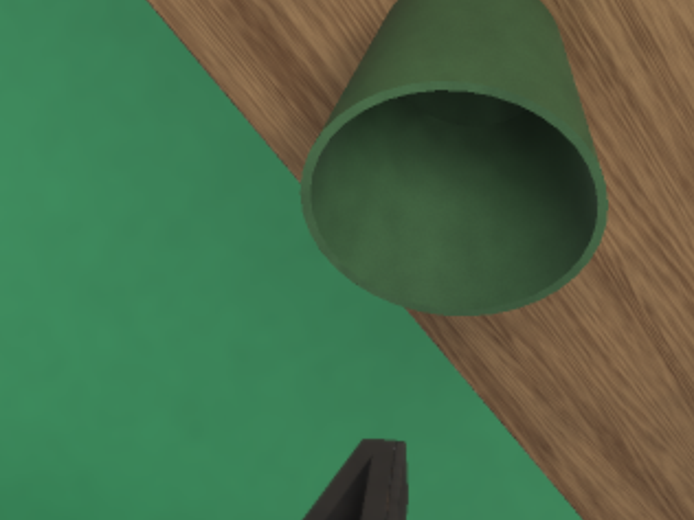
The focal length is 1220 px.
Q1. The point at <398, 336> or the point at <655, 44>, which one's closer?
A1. point at <655, 44>

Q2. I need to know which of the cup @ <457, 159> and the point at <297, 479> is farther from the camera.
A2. point at <297, 479>

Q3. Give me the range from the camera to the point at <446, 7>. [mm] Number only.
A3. 370

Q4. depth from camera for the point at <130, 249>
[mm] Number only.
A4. 1469

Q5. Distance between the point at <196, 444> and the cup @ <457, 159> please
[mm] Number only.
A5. 1341

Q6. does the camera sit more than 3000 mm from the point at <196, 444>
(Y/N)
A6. N

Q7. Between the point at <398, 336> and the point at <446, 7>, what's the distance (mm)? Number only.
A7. 1156

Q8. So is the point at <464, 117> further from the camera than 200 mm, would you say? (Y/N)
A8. Y

